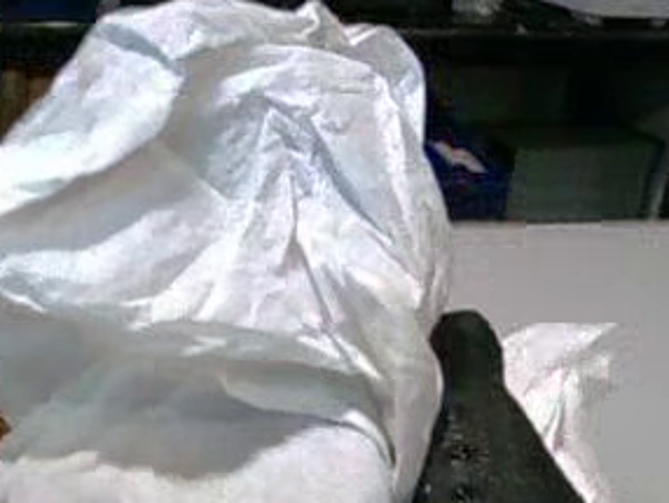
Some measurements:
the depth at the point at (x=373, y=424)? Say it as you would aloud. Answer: seven centimetres
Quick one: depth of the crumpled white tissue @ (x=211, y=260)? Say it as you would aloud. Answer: eight centimetres
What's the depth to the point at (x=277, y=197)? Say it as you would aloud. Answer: nine centimetres
